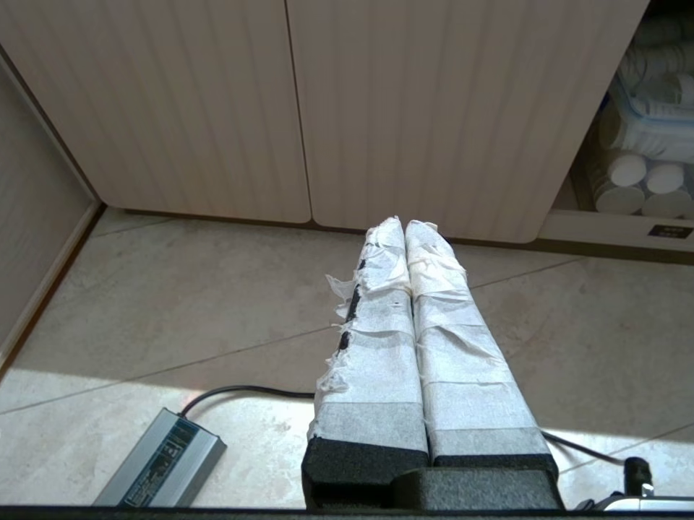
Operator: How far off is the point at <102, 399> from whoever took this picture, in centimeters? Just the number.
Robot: 76.7
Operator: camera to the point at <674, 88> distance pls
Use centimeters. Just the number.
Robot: 75.6
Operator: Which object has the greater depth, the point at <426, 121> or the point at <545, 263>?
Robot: point at <545, 263>
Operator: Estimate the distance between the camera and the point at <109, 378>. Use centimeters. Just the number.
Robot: 78.7
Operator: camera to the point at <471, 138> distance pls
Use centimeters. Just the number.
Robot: 70.0
